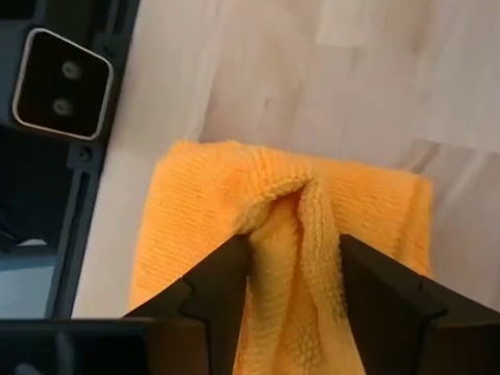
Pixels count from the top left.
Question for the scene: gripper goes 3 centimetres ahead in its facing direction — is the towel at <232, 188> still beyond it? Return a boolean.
False
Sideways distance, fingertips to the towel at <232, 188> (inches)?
Left by 0.8 inches.
